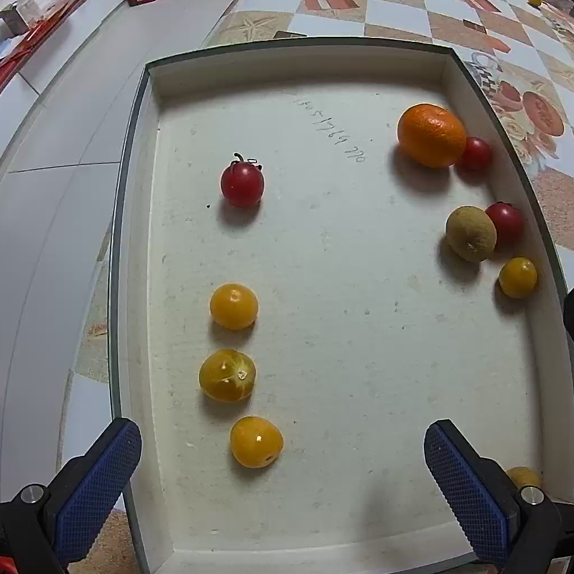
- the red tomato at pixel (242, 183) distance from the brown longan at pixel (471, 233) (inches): 4.4
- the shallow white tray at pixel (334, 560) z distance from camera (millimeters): 129
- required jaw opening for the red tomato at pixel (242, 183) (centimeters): 2.2
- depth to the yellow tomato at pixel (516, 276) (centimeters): 14.3
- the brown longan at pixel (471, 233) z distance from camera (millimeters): 141
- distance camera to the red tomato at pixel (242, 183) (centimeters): 15.5
